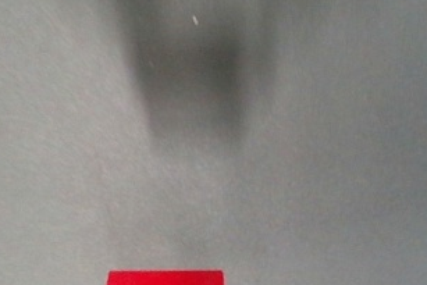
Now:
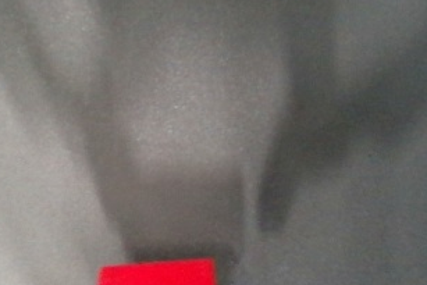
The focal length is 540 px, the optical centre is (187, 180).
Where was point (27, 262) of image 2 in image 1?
out of view
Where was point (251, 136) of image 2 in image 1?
out of view
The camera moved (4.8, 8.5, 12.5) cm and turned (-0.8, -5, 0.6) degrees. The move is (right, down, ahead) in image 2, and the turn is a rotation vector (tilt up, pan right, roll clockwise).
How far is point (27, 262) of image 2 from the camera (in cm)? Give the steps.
In image 1: out of view, so can't triangulate
Depth ≈ 18.6 cm
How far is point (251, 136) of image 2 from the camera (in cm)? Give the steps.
In image 1: out of view, so can't triangulate
Depth ≈ 15.4 cm
